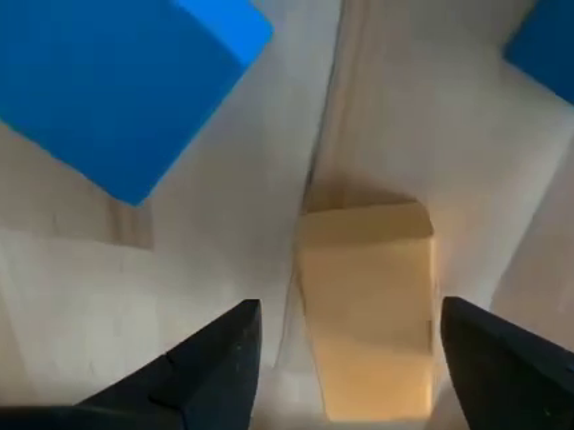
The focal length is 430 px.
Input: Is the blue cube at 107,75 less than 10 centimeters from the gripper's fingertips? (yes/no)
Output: Yes
